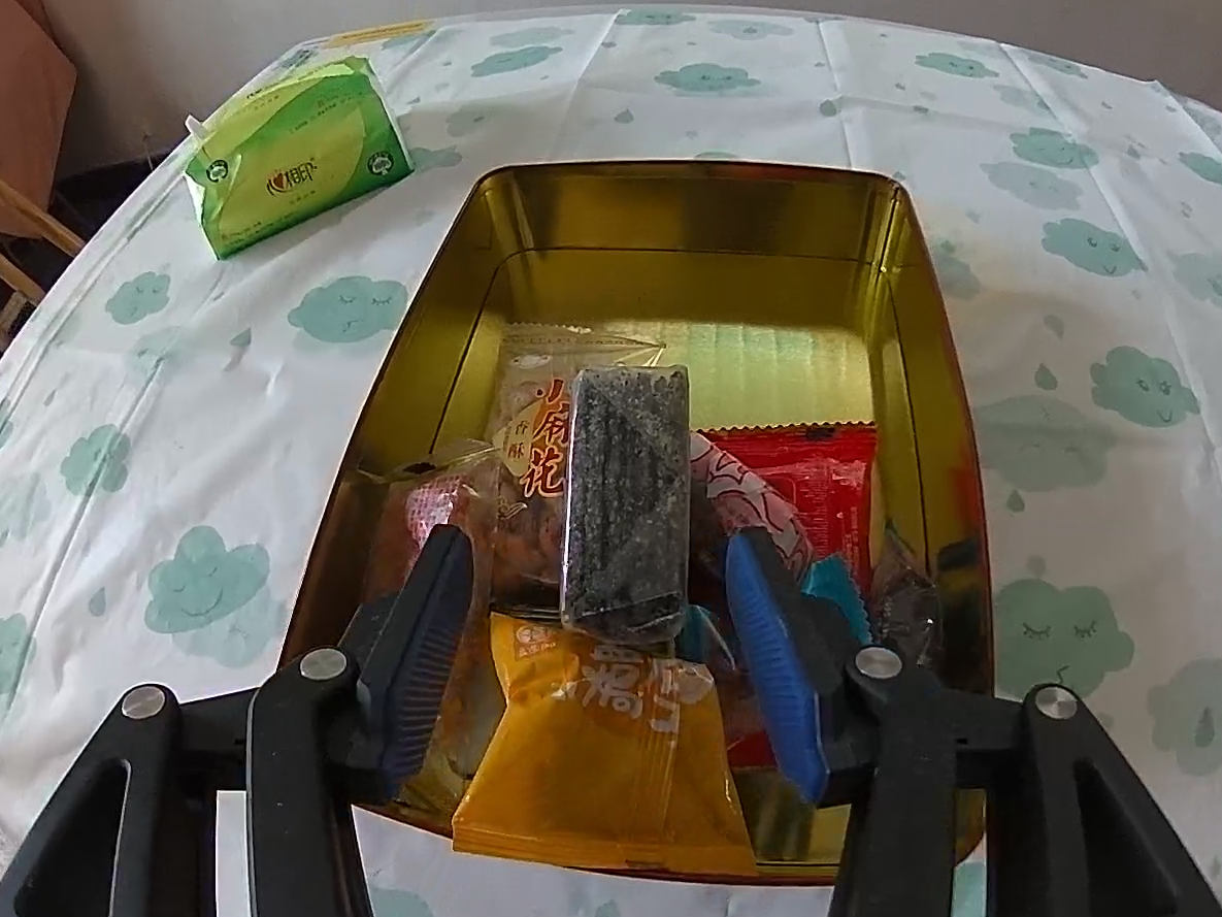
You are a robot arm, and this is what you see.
The dark sesame bar at 624,492 — real length?
(A) 1.6 inches (B) 3.6 inches (C) 2.4 inches
(C) 2.4 inches
need width of the dark sesame bar at 624,492
(A) 0.3 inches (B) 1.1 inches (C) 2.0 inches (D) 0.6 inches
(B) 1.1 inches
what is distance of the dark sesame bar at 624,492 to the camera
(A) 5.3 inches (B) 2.7 inches (C) 1.3 inches
(A) 5.3 inches
The gold tin at 686,216 and the orange packet at 602,772: which is further from the camera?
(A) the gold tin (B) the orange packet
(A) the gold tin
Please compare the counter at 1118,255 and the green tissue pack at 297,157 and say which is nearer to the camera.
(A) the green tissue pack (B) the counter
(B) the counter
